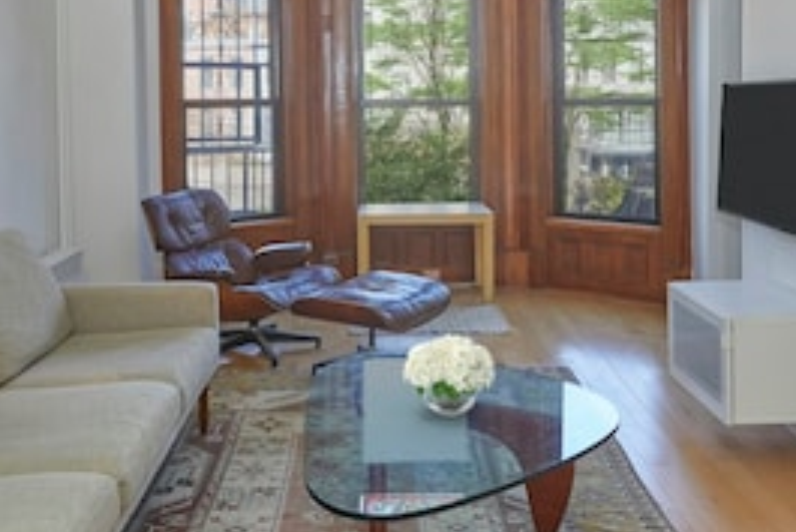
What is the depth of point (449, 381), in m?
3.023
